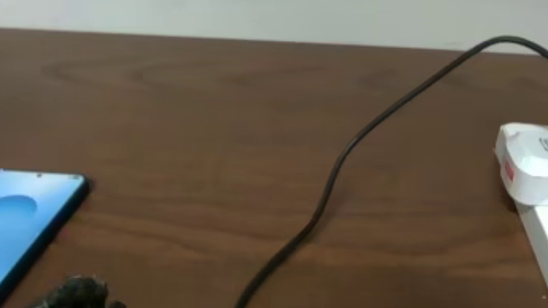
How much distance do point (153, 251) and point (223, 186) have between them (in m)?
0.072

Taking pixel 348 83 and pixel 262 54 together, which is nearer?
pixel 348 83

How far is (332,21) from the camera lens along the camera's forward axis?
1.929 feet

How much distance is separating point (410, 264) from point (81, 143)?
27.8 centimetres

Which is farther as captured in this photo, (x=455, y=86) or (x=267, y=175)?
(x=455, y=86)

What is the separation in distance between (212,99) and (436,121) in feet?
0.686

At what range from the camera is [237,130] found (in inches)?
17.58

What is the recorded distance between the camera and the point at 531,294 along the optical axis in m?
0.290

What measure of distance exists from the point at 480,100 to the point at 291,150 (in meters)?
0.200

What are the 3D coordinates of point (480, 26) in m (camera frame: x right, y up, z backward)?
(0.236, 0.146, -0.557)

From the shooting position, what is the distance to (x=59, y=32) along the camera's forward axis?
0.634m

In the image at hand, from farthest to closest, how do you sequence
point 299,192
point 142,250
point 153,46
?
point 153,46
point 299,192
point 142,250

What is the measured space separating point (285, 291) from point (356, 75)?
0.285 metres

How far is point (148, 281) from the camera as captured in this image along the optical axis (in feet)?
1.041

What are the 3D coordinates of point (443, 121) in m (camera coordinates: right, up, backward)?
(0.154, 0.029, -0.450)

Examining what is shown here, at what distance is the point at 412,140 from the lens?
42.6 cm

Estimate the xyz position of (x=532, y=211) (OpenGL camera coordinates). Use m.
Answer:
(0.169, -0.038, -0.319)

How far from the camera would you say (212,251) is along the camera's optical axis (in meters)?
0.335

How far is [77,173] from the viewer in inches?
15.99

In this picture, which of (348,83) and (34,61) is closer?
(348,83)

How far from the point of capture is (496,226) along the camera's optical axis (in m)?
0.338

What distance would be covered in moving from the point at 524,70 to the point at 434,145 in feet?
0.641

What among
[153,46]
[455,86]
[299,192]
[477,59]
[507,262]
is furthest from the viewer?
[153,46]
